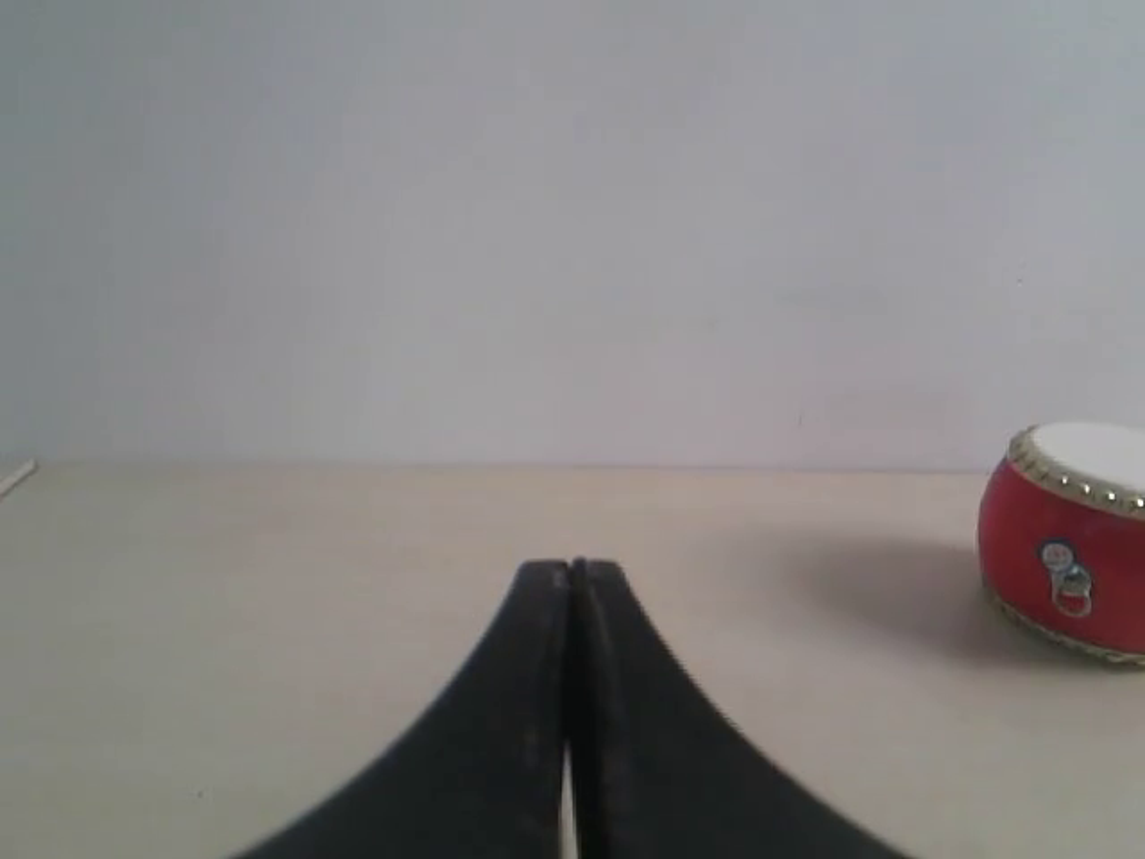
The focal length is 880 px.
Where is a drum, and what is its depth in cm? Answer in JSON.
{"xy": [1070, 543], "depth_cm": 47.6}
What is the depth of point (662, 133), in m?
0.62
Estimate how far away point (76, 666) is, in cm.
46.8
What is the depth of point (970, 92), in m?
0.62
